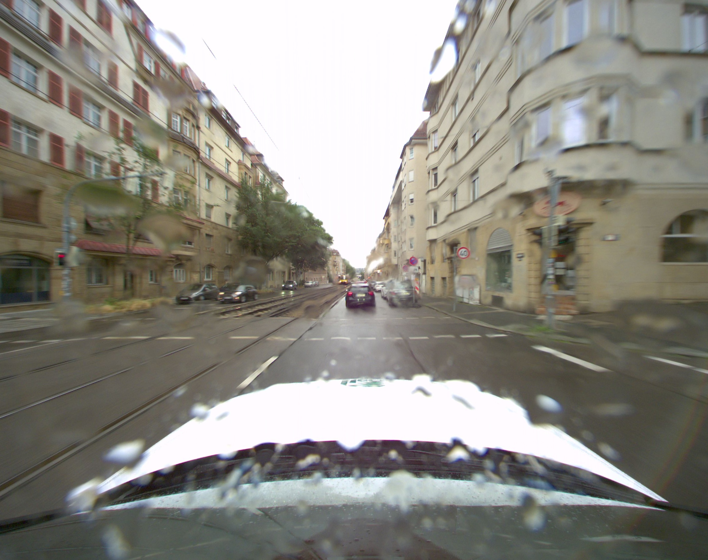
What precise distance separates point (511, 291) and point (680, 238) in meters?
6.82

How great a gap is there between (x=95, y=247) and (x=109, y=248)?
92 cm

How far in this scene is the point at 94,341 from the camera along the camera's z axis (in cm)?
663

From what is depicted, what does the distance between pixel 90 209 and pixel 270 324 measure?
16.2 m

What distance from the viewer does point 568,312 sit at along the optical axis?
914 cm

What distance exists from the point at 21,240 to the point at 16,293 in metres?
2.61

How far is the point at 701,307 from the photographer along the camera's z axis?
8.34 metres

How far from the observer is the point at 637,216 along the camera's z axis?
8861mm

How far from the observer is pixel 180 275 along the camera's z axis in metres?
24.8

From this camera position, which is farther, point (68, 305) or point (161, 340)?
point (68, 305)

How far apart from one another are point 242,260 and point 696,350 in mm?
38977

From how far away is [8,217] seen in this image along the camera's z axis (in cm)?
1251

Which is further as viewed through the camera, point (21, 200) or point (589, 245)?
point (21, 200)

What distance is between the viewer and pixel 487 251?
44.1ft

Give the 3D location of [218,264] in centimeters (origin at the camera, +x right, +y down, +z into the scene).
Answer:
(-1611, -159, 3046)

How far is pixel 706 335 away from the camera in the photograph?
5.70 metres

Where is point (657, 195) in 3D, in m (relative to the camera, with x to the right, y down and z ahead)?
(10.04, -2.76, 8.90)

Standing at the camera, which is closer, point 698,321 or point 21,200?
point 698,321

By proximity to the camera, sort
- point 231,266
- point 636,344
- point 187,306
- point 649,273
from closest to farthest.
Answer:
point 636,344 → point 649,273 → point 187,306 → point 231,266

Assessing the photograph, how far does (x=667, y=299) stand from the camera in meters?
8.89

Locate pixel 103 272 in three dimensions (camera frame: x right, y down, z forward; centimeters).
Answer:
(-1668, -39, 1734)

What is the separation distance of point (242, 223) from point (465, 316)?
25.3 m

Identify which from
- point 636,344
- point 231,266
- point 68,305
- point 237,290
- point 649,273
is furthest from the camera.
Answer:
point 231,266
